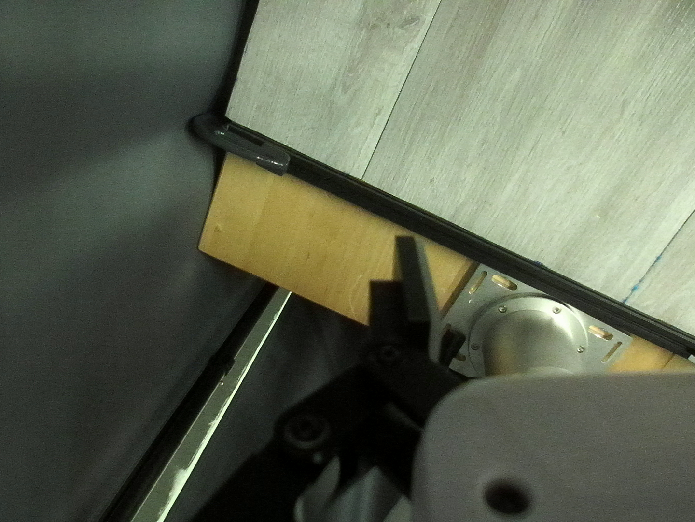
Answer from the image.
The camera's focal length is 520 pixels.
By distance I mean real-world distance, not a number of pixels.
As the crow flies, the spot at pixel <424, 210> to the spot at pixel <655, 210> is 0.225 metres.
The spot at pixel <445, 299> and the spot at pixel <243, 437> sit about 0.257 metres from each other.
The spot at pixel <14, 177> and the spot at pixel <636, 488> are 0.285 metres apart.
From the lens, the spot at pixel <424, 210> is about 0.543 metres away.
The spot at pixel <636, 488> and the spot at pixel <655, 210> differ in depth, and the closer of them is the spot at pixel <636, 488>.
